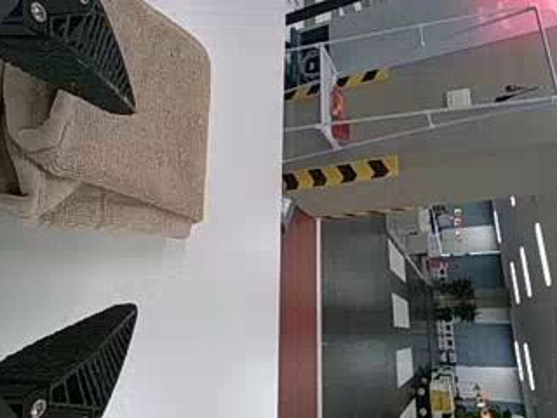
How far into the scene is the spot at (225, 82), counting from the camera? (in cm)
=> 48
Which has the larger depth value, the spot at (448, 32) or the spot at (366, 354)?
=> spot at (366, 354)
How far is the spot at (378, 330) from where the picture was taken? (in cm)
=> 528
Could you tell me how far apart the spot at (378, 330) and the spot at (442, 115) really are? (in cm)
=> 391
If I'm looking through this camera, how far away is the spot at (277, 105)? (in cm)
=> 61
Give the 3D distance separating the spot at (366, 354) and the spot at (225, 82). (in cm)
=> 469
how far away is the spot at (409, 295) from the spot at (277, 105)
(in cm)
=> 823
